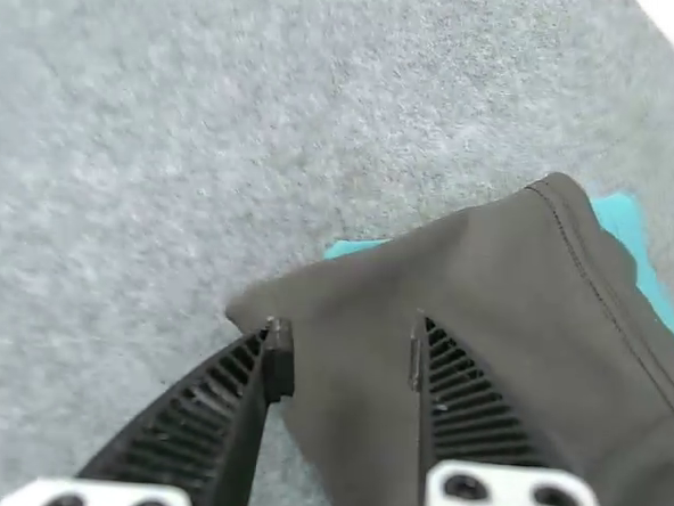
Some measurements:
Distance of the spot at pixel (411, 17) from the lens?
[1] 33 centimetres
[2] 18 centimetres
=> 1
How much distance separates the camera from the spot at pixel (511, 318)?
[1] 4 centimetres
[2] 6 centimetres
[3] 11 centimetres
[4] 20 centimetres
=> 4
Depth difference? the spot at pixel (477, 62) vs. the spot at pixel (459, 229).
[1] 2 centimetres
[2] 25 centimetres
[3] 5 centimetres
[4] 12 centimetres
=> 4
